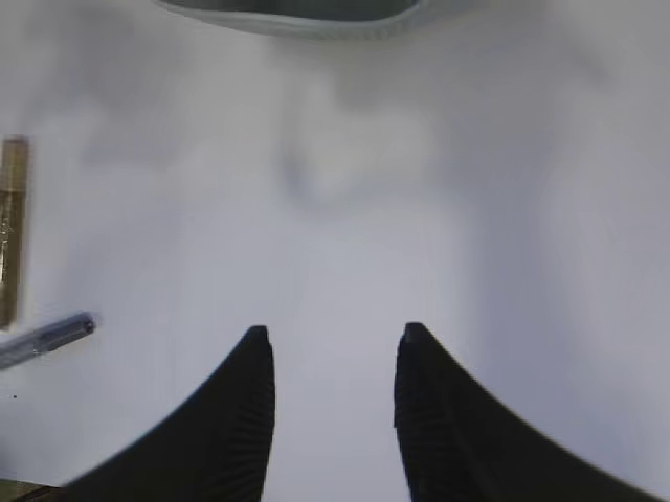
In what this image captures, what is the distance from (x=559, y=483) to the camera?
62 millimetres

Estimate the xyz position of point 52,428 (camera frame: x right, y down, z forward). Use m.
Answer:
(-0.203, 0.140, 0.370)

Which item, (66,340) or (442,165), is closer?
(442,165)

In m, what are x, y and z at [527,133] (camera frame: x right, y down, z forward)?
(0.108, -0.056, 0.293)

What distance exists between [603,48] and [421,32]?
9.8 centimetres

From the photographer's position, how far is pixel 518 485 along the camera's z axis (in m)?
0.061

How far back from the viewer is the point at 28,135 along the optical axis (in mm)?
337

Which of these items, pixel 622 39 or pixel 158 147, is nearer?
pixel 622 39

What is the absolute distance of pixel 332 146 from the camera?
1.017 feet

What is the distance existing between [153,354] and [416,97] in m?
0.239

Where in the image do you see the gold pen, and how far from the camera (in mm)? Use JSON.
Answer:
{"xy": [13, 230], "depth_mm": 344}

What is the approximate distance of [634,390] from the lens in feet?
1.002

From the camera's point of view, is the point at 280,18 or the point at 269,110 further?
the point at 269,110

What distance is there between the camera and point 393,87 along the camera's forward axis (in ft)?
0.984

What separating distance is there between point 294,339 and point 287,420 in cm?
5.7

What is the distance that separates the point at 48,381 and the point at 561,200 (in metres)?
0.360

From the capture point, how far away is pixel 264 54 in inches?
12.10

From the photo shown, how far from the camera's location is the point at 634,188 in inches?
11.39
